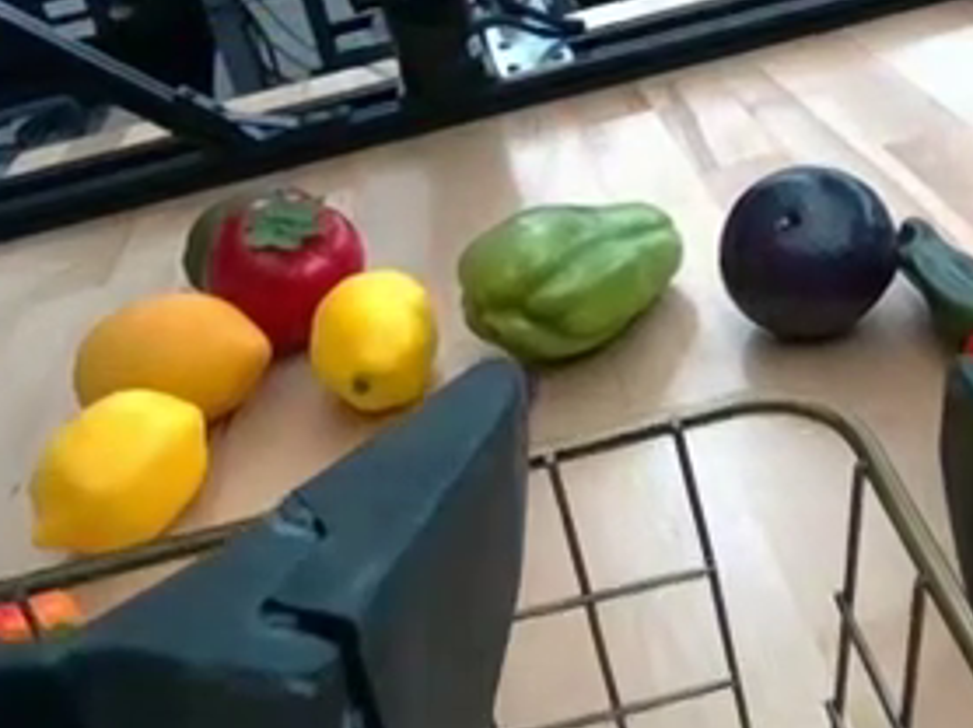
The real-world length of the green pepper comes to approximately 0.09 m.
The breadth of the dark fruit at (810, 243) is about 0.07 m.
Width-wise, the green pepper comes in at 0.06 m.
